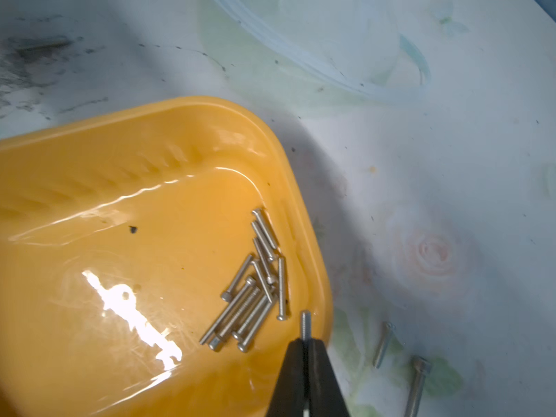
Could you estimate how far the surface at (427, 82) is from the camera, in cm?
approximately 23.3 centimeters

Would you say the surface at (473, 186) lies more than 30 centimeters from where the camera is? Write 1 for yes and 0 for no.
0

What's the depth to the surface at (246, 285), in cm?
approximately 18.2 centimeters

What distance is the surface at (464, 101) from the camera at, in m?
approximately 0.231 meters

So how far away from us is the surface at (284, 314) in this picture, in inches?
approximately 7.0 inches

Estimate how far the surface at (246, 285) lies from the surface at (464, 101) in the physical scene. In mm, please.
approximately 276 millimeters

